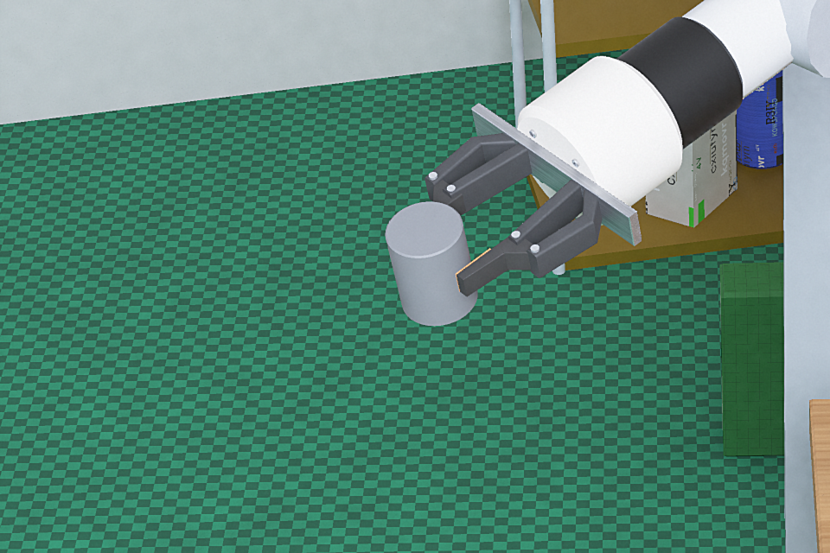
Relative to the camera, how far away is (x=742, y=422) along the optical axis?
3732 millimetres

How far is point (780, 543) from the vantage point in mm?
3626

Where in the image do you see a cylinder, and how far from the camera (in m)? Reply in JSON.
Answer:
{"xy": [430, 263], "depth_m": 1.839}

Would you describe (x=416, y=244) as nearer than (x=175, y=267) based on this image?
Yes

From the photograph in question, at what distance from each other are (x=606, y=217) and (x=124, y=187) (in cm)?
247.2

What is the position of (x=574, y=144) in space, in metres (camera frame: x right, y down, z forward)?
(0.083, -0.069, 1.869)

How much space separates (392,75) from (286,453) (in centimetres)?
82.1

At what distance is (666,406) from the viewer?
3845mm

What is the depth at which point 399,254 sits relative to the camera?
1.84 metres

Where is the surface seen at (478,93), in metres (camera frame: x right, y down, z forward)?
(0.079, -0.227, 4.448)

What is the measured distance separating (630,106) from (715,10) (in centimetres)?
8.7

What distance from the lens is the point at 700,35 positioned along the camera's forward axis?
6.272 feet

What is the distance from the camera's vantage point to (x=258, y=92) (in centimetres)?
448.2

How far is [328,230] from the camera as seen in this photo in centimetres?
419.4

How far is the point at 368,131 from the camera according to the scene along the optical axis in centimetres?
438.4

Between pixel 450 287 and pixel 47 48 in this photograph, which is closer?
pixel 450 287

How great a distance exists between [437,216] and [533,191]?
93.33 inches
